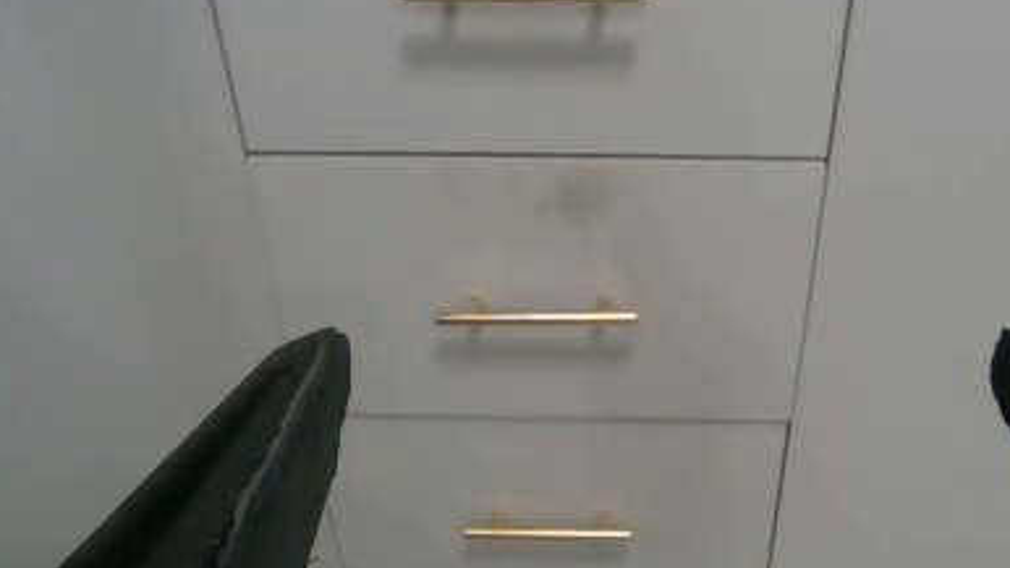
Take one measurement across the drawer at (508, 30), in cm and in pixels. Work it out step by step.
Real size ~ 38.6 cm
Endpoints: (223, 30), (841, 30)
Apparent size = 841 - 223 = 618 px
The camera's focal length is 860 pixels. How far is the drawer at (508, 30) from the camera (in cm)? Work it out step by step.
Depth = focal length * real size / apparent size = 860 * 38.6 / 618 = 53.7 cm
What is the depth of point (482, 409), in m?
0.713
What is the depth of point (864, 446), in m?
0.728
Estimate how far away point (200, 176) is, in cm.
59.6
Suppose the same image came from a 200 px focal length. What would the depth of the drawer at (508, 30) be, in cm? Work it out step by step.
Depth = focal length * real size / apparent size = 200 * 38.6 / 618 = 12.5 cm
